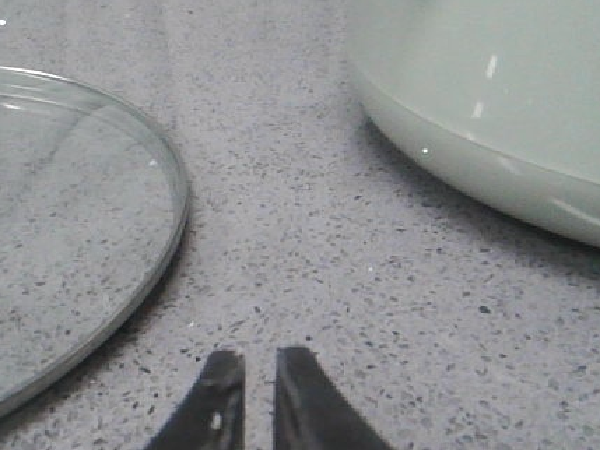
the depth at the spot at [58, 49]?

About 0.373 m.

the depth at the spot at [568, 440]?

About 0.169 m.

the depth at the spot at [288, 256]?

About 0.225 m.

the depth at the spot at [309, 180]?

About 0.267 m.

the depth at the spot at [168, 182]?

About 0.260 m.

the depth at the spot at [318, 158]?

About 0.282 m.

